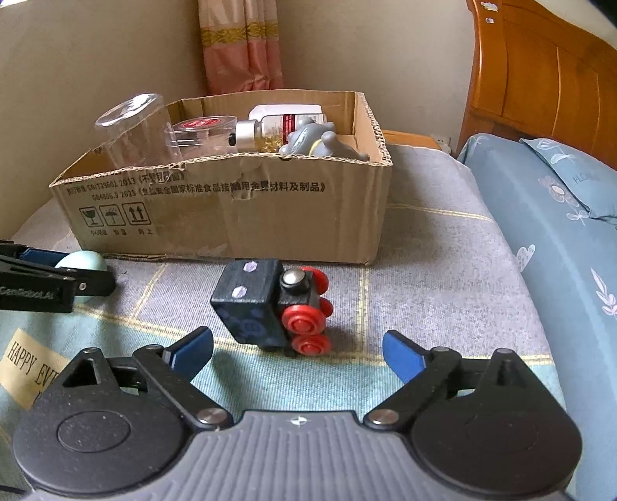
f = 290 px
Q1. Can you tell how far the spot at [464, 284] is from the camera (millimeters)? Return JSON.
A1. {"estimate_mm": 184}

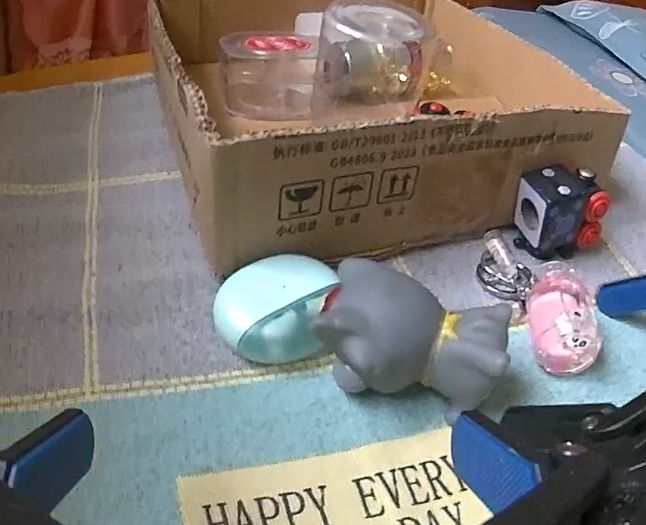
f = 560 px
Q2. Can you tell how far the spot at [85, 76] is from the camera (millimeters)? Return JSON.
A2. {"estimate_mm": 418}

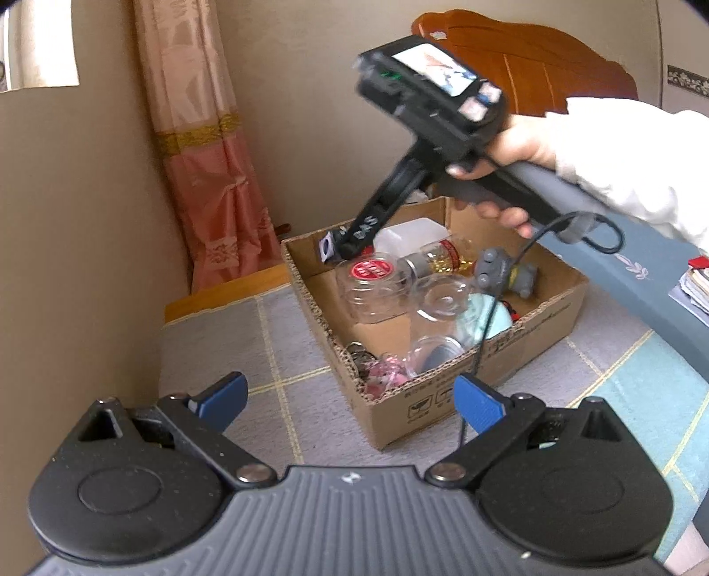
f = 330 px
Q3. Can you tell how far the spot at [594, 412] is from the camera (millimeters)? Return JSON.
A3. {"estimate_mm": 75}

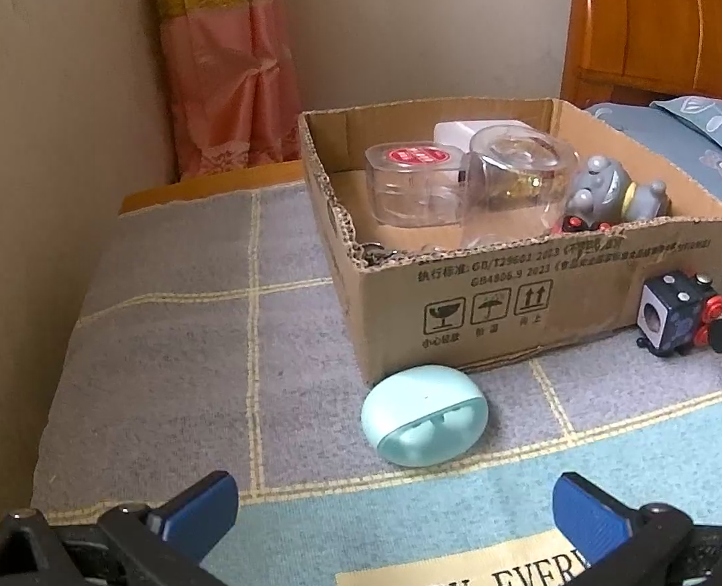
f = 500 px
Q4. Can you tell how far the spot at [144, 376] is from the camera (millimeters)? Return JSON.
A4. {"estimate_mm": 262}

